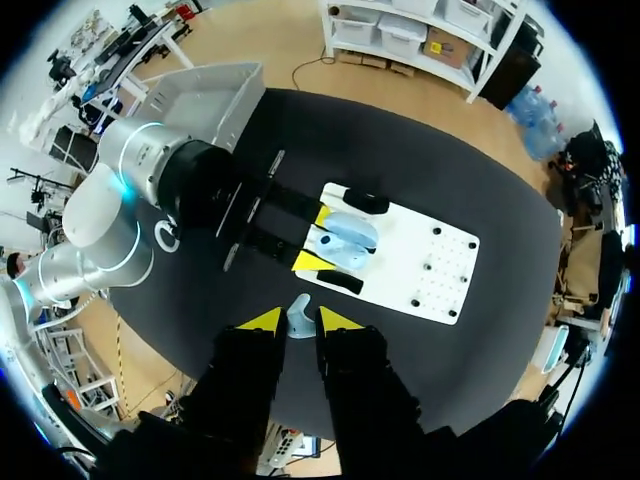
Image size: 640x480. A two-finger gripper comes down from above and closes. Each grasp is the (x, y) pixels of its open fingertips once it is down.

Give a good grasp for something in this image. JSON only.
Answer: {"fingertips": [[340, 193], [388, 214]]}

